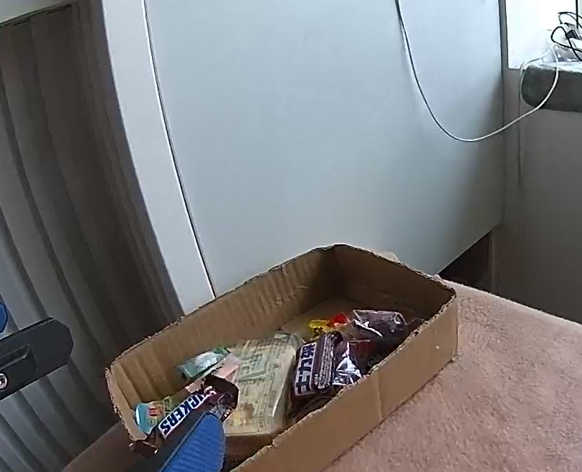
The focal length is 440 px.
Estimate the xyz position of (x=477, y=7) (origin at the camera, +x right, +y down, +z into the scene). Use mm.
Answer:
(279, -389, 614)

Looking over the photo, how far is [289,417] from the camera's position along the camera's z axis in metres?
0.285

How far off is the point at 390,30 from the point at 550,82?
33.6 centimetres

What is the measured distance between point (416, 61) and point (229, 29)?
28.9 centimetres

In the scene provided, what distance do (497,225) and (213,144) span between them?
2.175 feet

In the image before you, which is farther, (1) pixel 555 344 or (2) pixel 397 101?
(2) pixel 397 101

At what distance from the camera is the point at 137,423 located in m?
0.317

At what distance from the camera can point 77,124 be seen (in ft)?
1.404

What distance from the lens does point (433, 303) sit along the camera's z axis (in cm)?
35.2

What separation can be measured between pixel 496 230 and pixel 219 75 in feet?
2.252

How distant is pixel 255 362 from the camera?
0.346 metres

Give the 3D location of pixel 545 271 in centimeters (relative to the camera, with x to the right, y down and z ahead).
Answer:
(50.4, 6.2, 77.7)

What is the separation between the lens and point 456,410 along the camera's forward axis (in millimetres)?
295

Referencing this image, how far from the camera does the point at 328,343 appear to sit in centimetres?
31.6

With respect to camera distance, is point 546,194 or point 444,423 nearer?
point 444,423

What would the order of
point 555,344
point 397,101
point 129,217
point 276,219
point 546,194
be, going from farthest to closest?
point 546,194 > point 397,101 > point 276,219 > point 129,217 > point 555,344

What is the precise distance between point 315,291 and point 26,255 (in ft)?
1.064

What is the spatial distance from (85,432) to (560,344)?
1.840 feet

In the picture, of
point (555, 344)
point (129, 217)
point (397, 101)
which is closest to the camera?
point (555, 344)

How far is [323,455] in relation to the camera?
0.882 feet

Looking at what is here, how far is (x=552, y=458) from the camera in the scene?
0.753 feet

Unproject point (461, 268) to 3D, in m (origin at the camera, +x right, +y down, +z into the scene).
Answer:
(0.354, 0.064, 0.873)
